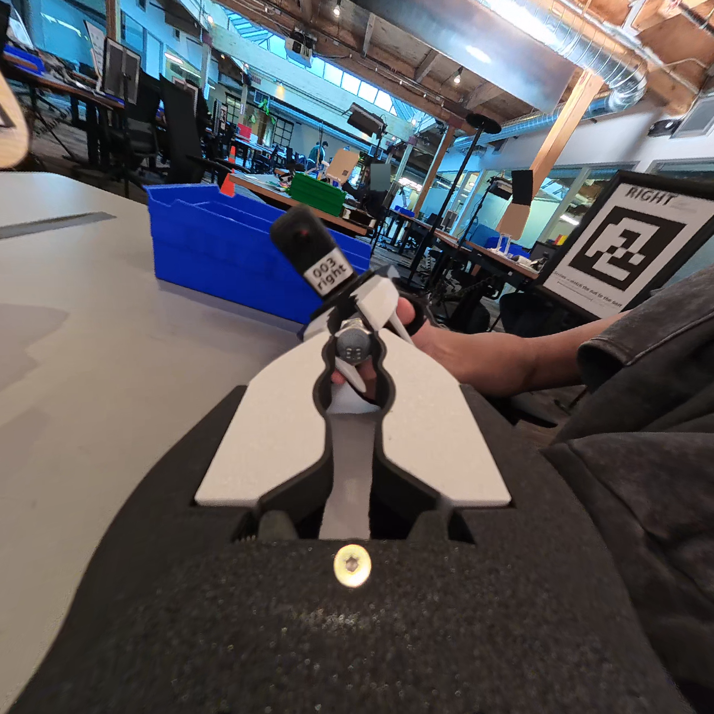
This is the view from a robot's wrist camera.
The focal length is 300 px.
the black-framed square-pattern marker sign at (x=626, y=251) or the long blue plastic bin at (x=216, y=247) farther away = black-framed square-pattern marker sign
